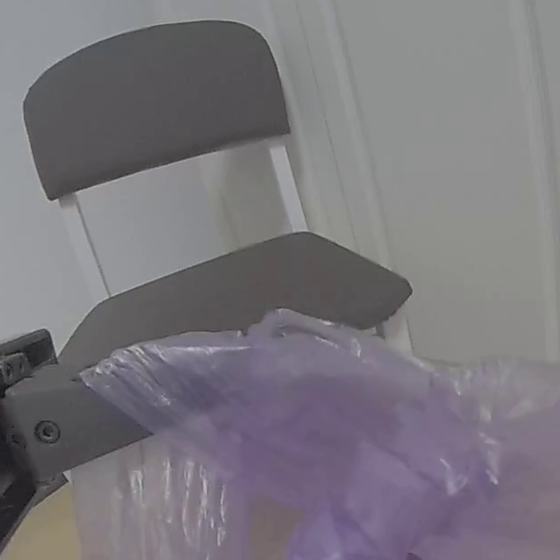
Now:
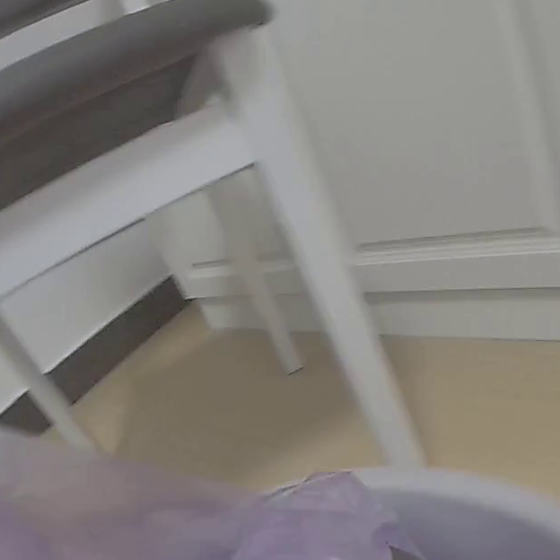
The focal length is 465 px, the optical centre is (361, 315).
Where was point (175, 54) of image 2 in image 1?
[365, 328]
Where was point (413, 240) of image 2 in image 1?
[455, 364]
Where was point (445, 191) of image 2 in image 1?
[484, 341]
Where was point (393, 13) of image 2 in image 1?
[472, 223]
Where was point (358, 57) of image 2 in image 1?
[441, 242]
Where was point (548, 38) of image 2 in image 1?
out of view
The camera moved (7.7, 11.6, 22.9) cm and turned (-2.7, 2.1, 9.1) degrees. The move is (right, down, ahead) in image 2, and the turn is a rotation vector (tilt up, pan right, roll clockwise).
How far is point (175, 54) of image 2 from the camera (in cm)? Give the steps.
Match in image 1: (365, 328)
Lens distortion: too large to triangulate
Depth ≈ 19.4 cm
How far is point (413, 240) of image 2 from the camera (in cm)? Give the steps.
Match in image 1: (455, 364)
Lens distortion: small
Without the rotation = (455, 364) rotated by (2.7, -2.1, -9.1) degrees = (442, 328)
Shift in y = 328 - 240 = 88 px
Pixels from centre = 328 - 315 = 13 px
Depth = (focal length * move down - pixels from centre * move ahead) / shift = (465 * 11.6 - 13 * 22.9) / 88 = (5394 - 297.7) / 88 = 5096.3 / 88 = 57.9 cm
